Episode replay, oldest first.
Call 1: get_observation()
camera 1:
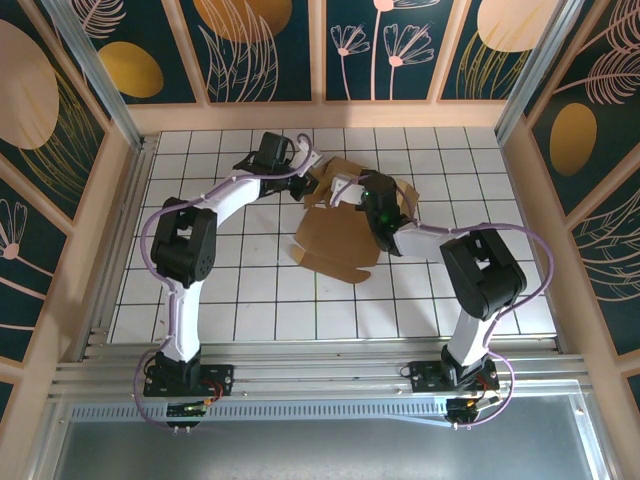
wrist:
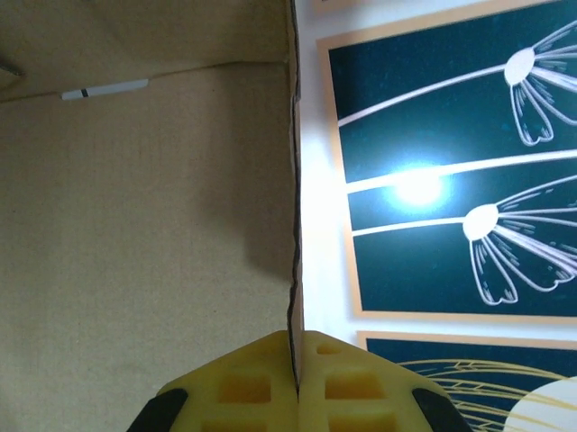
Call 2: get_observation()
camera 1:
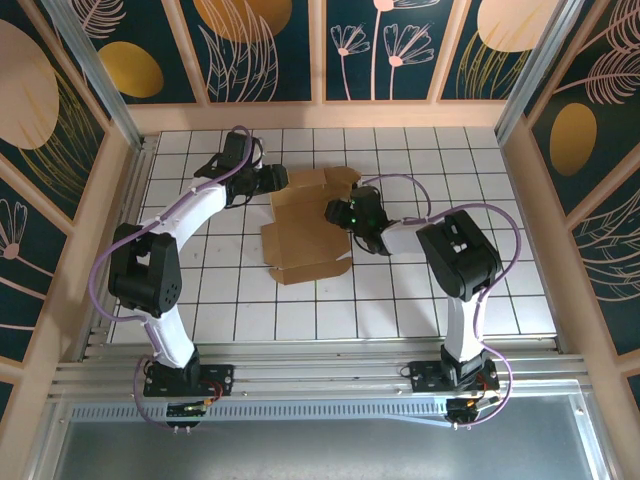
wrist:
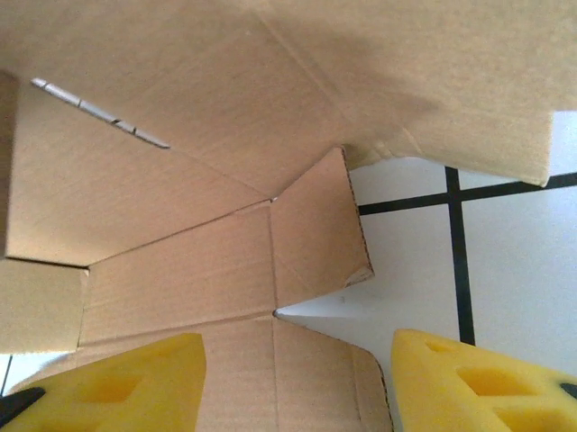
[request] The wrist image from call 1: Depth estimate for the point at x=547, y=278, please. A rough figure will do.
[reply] 37 centimeters.
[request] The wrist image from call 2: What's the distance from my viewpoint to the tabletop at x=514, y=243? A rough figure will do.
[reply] That's 10 centimeters.
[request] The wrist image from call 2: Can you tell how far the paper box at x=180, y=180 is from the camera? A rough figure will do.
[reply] Roughly 13 centimeters.
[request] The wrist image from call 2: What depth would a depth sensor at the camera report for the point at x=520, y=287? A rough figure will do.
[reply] Looks like 10 centimeters.
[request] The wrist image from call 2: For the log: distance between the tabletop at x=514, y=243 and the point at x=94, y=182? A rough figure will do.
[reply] Around 14 centimeters.
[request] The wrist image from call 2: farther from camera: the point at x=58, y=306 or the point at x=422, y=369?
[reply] The point at x=58, y=306 is more distant.
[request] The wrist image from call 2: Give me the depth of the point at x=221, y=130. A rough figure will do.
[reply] Depth: 11 centimeters.
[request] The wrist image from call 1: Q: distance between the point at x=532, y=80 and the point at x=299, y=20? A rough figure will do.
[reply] Straight line: 22 centimeters.
